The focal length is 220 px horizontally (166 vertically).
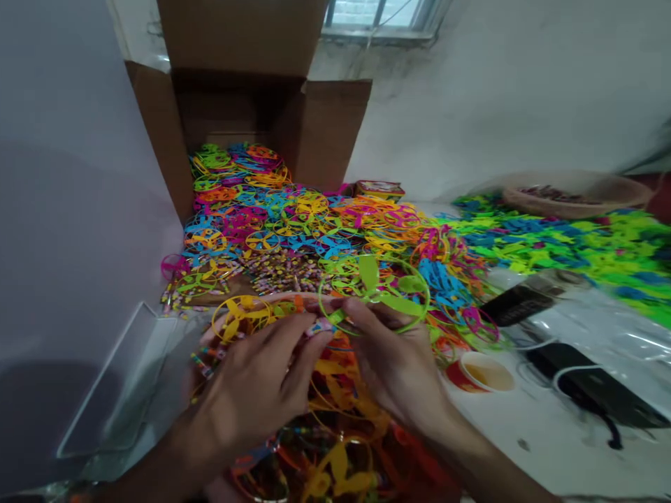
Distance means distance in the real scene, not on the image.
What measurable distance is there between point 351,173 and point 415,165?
0.289m

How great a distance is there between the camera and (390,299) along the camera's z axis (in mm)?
215

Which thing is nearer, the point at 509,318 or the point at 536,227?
the point at 509,318

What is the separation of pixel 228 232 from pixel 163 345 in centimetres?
41.9

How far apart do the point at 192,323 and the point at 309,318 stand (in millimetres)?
368

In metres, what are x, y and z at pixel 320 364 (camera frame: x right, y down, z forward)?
(-0.019, 0.174, 0.265)

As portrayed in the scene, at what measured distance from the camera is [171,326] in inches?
14.79

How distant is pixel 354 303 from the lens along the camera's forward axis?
7.55 inches

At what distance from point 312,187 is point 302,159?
11.9 cm

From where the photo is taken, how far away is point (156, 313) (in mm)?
381

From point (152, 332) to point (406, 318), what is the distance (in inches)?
17.75

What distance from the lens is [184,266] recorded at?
499 millimetres

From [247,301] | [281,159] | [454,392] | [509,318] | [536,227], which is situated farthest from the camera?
[536,227]

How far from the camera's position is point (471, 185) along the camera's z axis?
4.512 feet

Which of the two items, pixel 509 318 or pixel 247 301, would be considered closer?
pixel 247 301

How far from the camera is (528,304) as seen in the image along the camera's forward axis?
58.0 cm

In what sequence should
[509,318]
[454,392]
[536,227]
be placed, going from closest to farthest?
[454,392], [509,318], [536,227]

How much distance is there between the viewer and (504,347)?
587 millimetres

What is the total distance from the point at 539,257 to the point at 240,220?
949 mm

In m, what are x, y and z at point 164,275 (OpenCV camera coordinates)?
(-0.381, 0.073, 0.414)

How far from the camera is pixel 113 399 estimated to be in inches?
9.90

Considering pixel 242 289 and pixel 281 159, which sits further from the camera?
pixel 281 159

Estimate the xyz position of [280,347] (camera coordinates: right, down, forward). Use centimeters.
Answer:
(-3.9, 9.3, 15.5)
